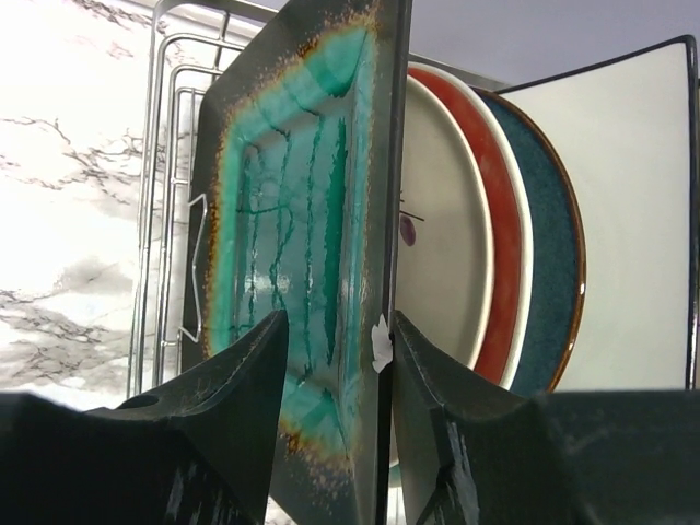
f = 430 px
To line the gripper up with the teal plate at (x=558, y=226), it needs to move 0.09 meters to the right.
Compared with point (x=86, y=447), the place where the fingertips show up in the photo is higher.
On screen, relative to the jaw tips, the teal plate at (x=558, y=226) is higher.
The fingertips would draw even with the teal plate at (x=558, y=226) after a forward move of 0.04 meters.
